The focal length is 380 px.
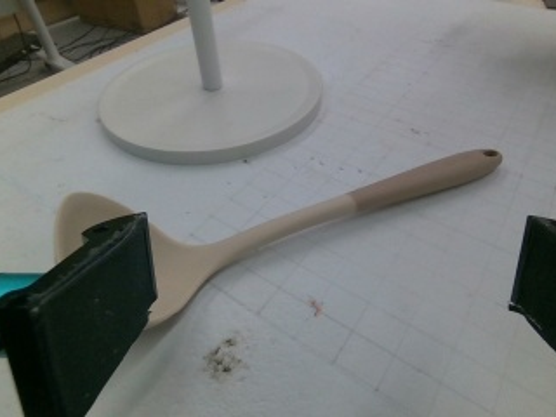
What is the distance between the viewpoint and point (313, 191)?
10.73 inches

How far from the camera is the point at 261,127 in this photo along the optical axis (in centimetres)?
31.4

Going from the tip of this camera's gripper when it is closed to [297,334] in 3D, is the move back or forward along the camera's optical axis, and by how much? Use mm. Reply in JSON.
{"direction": "forward", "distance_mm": 85}

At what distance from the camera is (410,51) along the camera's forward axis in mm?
428

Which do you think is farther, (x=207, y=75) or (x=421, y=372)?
(x=207, y=75)

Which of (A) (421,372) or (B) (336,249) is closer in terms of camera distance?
(A) (421,372)

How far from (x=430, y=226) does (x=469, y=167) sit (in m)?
0.059

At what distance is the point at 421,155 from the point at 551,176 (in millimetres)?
96

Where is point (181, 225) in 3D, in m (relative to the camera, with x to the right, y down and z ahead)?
(-0.064, 0.011, 0.256)

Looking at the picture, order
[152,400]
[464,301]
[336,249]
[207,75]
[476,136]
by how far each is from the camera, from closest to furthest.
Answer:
[152,400] < [464,301] < [336,249] < [476,136] < [207,75]

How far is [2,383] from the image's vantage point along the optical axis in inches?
7.41

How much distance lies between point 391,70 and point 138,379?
14.42 inches

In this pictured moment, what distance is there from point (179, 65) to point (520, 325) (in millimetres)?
375

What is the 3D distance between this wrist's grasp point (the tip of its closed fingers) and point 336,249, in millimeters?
126

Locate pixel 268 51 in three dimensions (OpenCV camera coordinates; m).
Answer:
(-0.010, -0.173, 0.416)

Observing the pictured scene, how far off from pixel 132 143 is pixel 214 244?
0.414ft

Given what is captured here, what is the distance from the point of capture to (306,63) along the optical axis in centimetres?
39.3

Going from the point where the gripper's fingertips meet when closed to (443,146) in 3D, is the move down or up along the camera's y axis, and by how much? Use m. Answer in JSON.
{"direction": "up", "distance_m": 0.058}

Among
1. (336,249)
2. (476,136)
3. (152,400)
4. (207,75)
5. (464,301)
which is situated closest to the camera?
(152,400)

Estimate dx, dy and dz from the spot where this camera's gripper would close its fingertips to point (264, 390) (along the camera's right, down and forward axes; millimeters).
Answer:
(-21, 79, 66)

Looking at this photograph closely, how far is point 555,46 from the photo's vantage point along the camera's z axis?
1.392ft

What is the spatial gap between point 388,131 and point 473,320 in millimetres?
178

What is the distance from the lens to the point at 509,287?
0.688 ft

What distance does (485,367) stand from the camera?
0.180m

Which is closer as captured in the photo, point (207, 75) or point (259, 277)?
point (259, 277)

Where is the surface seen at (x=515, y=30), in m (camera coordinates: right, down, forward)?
(0.300, -0.225, 0.460)

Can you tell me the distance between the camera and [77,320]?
0.064m
